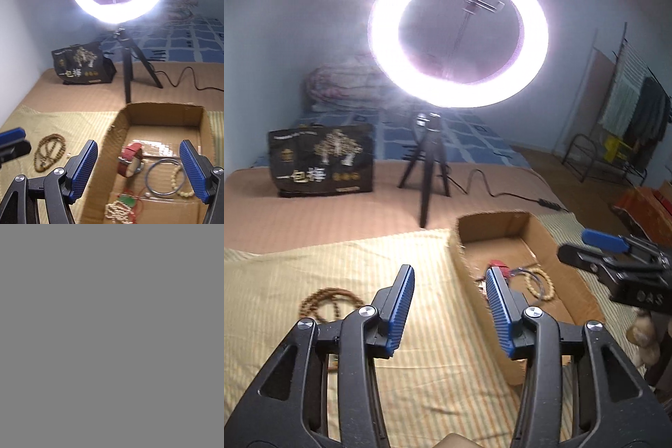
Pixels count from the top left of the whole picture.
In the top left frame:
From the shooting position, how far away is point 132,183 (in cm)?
23.8

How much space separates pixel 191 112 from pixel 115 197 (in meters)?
0.21

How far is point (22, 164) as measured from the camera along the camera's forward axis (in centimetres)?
34.9

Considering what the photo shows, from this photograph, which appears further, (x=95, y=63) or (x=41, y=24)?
(x=41, y=24)

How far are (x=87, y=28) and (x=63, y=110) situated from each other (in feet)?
2.56

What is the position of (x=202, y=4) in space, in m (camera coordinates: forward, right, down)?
(0.905, 0.815, -1.032)

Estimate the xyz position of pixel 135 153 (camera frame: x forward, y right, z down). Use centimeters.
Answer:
(22.1, 3.6, 6.5)

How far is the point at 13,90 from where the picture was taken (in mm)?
579

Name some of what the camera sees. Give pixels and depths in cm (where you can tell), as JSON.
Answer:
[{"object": "pale bead bracelet", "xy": [177, 181]}, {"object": "red-strap watch", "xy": [131, 159], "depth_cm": 21.4}, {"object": "white pearl string", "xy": [117, 214]}, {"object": "blue checked blanket", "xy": [200, 43], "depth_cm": 57.0}, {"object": "open cardboard box", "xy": [206, 133], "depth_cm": 21.0}, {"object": "silver bangle", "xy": [164, 177]}]

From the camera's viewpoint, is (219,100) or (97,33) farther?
(97,33)

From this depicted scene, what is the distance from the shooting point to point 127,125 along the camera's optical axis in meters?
0.32

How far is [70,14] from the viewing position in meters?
0.78

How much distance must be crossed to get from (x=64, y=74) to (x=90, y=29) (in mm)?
660

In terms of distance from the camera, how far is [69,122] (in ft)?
1.34

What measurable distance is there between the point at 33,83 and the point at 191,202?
2.599ft

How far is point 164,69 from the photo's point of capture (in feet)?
1.51

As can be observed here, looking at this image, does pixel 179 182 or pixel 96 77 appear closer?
pixel 179 182

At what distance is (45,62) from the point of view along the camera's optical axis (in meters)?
0.73
